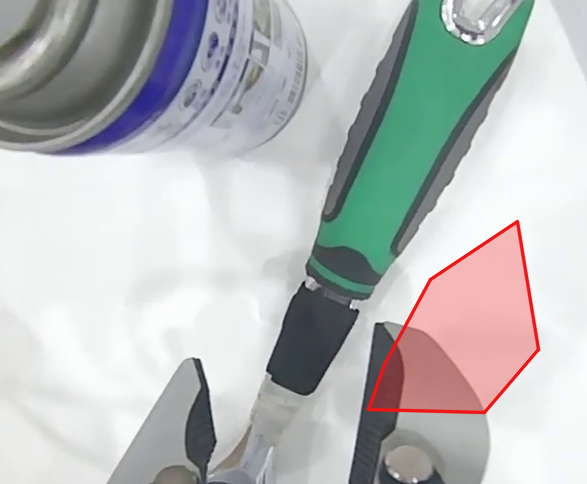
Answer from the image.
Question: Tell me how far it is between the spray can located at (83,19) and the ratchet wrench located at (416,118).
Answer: Looks like 0.086 meters.

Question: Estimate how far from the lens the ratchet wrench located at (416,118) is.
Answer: Its depth is about 0.124 meters.

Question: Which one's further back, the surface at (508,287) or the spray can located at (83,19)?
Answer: It's the surface at (508,287).

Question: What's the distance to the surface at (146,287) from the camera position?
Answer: Maybe 0.175 meters.

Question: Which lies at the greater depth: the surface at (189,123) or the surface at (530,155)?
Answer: The more distant is the surface at (530,155).

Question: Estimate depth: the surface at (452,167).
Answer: It's about 0.130 meters away.

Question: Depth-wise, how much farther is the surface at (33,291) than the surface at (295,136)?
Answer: Depth difference is 0.030 meters.

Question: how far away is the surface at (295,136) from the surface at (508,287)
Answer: Roughly 0.083 meters in a straight line.

